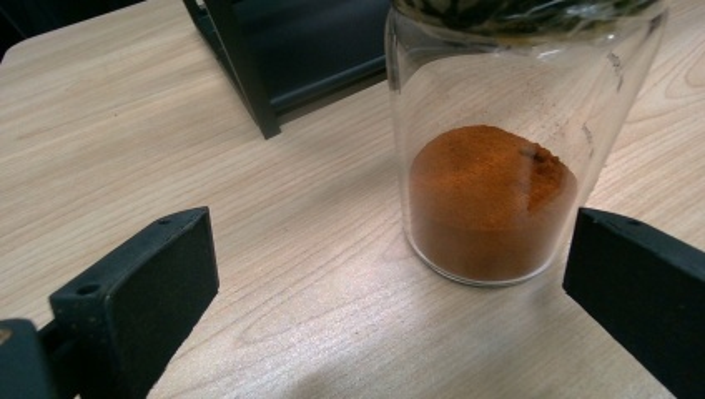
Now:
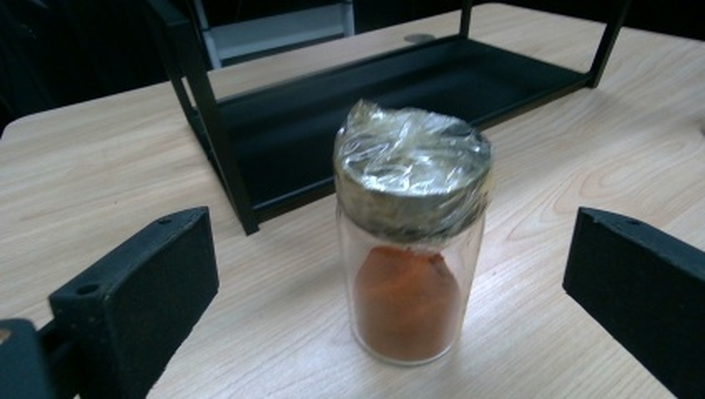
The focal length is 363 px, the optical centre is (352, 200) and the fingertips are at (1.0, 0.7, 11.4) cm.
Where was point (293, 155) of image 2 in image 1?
[321, 44]
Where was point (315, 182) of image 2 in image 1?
[351, 67]
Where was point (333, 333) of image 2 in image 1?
[382, 246]
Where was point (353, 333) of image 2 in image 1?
[410, 246]
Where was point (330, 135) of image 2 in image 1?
[366, 19]
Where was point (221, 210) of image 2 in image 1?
[235, 114]
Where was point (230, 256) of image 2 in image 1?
[246, 163]
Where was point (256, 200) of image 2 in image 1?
[276, 92]
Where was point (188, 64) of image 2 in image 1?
out of view
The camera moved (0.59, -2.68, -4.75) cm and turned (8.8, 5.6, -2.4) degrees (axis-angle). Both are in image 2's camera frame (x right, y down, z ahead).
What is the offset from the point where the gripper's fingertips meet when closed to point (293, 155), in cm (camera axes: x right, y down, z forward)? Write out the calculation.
Same point in image 1: (321, 44)
Lens distortion: small
Corrected for the turn = (321, 44) rotated by (-8.8, -5.6, 2.4) degrees = (293, 103)
Disparity in y = 103 - 155 = -52 px
Pixels from centre = 103 - 200 = -97 px
Depth = (focal length * move down - pixels from centre * move ahead) / disparity = (363 * (-2.68) - (-97) * (-4.75)) / (-52) = (-972.84 - 460.75) / (-52) = -1433.59 / (-52) = 27.6 cm
Right of the camera = (x - centre x) * depth / focal length = (293 - 352) * 27.6 / 363 = -4.5 cm
Down from the camera = (y - centre y) * depth / focal length = (155 - 200) * 27.6 / 363 = -3.4 cm
Offset = (right, down, depth) - fingertips = (-4.5, -3.4, 27.6) - (1.0, 0.7, 11.4) = (-5.5, -4.1, 16.2) cm
Between the fingers? no
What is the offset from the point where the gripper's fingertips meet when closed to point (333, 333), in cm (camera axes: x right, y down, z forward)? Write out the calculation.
Same point in image 1: (382, 246)
Lens distortion: small
Corrected for the turn = (382, 246) rotated by (-8.8, -5.6, 2.4) degrees = (344, 305)
Disparity in y = 305 - 333 = -28 px
Pixels from centre = 305 - 200 = 105 px
Depth = (focal length * move down - pixels from centre * move ahead) / disparity = (363 * (-2.68) - 105 * (-4.75)) / (-28) = (-972.84 - (-498.75)) / (-28) = -474.09 / (-28) = 16.9 cm
Right of the camera = (x - centre x) * depth / focal length = (333 - 352) * 16.9 / 363 = -0.9 cm
Down from the camera = (y - centre y) * depth / focal length = (333 - 200) * 16.9 / 363 = 6.2 cm
Offset = (right, down, depth) - fingertips = (-0.9, 6.2, 16.9) - (1.0, 0.7, 11.4) = (-1.9, 5.5, 5.5) cm
Between the fingers? no
